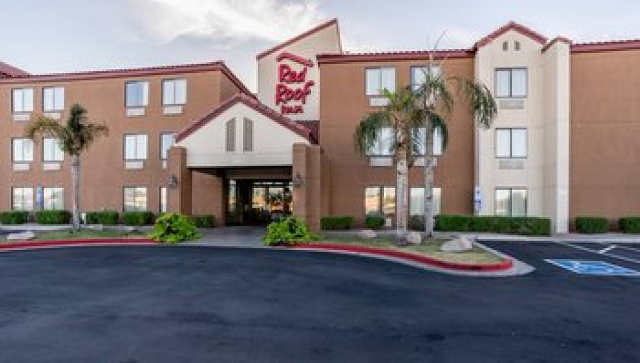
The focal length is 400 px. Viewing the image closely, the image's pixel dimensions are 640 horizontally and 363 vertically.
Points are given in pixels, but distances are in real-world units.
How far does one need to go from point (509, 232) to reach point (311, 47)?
19.4 metres

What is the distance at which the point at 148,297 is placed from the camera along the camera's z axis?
936 cm

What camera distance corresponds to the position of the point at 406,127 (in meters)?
17.7

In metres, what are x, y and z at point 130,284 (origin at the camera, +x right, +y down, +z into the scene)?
(-5.11, 2.78, 10.72)

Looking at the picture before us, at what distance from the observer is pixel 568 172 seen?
2212cm

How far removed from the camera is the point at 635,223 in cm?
2192

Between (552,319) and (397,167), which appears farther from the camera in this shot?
(397,167)

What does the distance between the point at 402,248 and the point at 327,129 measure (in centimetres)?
1140

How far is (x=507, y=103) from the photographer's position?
23.5 meters

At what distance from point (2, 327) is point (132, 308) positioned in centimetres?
215

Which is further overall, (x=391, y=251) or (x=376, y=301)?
(x=391, y=251)

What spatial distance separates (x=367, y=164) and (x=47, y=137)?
22204mm

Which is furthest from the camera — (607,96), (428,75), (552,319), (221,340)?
(607,96)

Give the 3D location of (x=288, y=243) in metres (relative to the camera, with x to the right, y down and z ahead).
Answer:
(-1.38, 2.78, 17.64)

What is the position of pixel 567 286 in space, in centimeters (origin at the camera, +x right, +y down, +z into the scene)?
(664, 282, 1064)

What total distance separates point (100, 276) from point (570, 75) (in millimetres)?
25383

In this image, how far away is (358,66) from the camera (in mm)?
24781

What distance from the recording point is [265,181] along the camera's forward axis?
28.3 meters

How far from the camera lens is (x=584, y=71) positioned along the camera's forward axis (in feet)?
75.0

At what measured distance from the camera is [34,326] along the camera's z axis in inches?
286

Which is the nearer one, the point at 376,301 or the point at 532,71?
the point at 376,301

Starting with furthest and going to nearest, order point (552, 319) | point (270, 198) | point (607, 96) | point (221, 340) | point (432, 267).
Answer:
1. point (270, 198)
2. point (607, 96)
3. point (432, 267)
4. point (552, 319)
5. point (221, 340)

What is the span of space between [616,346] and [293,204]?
1469 cm
